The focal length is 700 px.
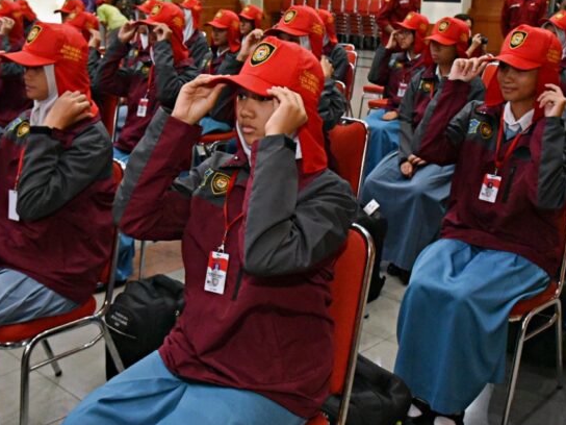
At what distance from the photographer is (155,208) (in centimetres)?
197

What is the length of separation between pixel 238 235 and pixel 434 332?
1136 millimetres

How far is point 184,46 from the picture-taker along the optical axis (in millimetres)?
4997

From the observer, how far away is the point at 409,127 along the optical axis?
4400 millimetres

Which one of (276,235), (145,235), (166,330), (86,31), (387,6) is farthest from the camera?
(387,6)

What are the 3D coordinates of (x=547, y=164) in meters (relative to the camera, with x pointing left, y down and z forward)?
(-0.95, -0.18, 2.56)

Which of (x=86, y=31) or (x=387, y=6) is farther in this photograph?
(x=387, y=6)

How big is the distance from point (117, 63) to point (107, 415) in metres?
3.72

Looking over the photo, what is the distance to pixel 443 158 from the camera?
3051 mm

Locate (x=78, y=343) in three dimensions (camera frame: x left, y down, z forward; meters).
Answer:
(0.96, 0.61, 3.23)

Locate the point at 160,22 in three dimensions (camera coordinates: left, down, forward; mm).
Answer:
(859, -1334, 4781)

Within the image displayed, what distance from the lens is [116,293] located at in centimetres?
372

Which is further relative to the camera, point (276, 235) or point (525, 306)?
point (525, 306)

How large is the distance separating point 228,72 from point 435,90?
1.43m

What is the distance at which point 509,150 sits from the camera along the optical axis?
2.73 m

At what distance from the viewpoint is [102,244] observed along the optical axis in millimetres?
2478

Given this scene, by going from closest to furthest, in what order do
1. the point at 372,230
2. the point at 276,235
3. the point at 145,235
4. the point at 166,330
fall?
the point at 276,235 → the point at 145,235 → the point at 166,330 → the point at 372,230

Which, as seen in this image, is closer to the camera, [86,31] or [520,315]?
[520,315]

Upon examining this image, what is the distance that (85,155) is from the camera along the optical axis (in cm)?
236

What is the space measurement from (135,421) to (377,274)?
7.61 ft

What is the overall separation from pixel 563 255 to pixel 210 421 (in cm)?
168

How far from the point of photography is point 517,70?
2.75 meters

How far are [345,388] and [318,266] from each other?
374 mm
